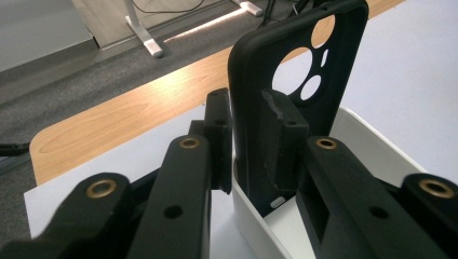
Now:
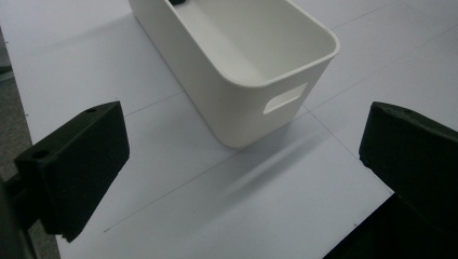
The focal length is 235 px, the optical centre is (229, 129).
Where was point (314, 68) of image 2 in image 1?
out of view
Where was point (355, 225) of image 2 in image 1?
out of view
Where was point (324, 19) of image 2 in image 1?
out of view
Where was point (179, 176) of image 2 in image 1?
out of view
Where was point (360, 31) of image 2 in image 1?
out of view
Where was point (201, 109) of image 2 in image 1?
out of view
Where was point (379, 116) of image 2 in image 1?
on the gripper
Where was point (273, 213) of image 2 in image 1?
out of view
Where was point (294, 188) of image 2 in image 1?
out of view
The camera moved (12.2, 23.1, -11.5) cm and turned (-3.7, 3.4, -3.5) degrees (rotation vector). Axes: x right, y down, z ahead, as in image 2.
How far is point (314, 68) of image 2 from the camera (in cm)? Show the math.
Same point in image 1: out of view, so can't triangulate
Estimated depth ≈ 16.0 cm
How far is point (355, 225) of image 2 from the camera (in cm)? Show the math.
Same point in image 1: out of view, so can't triangulate
Estimated depth ≈ 19.4 cm
